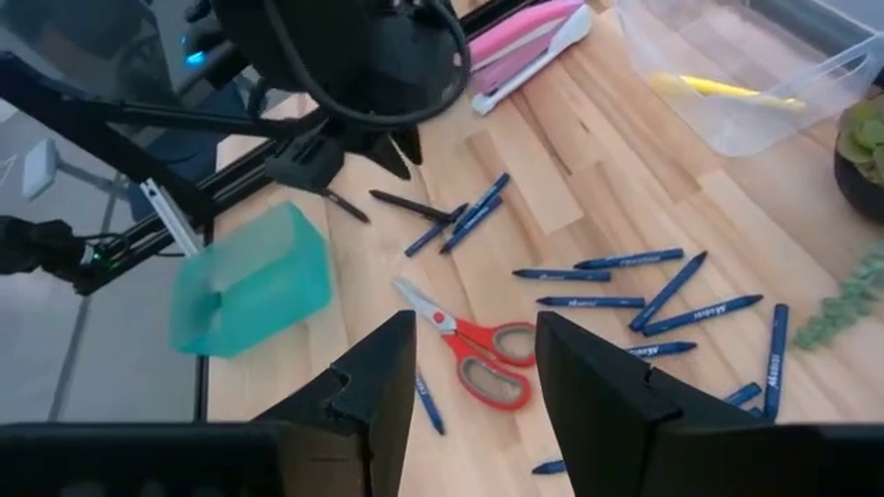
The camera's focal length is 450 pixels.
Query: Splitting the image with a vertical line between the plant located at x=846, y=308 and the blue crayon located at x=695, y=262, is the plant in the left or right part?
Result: right
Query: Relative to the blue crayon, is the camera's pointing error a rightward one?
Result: no
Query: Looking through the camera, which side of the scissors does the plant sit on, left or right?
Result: right
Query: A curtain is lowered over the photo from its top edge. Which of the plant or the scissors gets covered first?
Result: the plant
